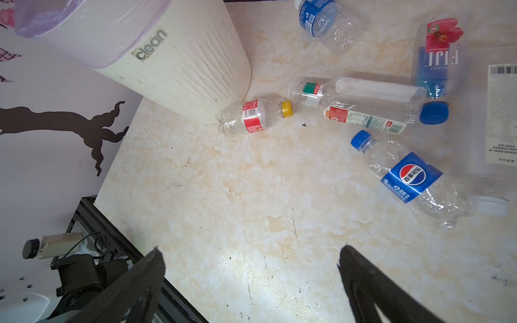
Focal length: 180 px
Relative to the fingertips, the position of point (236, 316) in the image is lower.
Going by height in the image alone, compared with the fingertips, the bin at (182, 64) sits higher.
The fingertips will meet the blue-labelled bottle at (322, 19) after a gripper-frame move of 0.147 m to the right, 0.148 m up and 0.373 m forward.
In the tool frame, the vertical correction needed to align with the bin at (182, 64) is 0.077 m up.
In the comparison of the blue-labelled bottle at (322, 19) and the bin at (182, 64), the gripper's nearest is the bin.
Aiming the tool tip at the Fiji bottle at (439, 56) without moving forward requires 0.285 m to the right and 0.087 m up.
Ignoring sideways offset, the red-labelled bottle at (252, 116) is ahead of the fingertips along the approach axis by 0.288 m.
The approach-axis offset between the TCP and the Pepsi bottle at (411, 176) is 0.141 m.
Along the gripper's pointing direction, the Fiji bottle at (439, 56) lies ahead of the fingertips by 0.237 m.
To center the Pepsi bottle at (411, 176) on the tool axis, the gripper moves 0.219 m to the right and 0.049 m down.
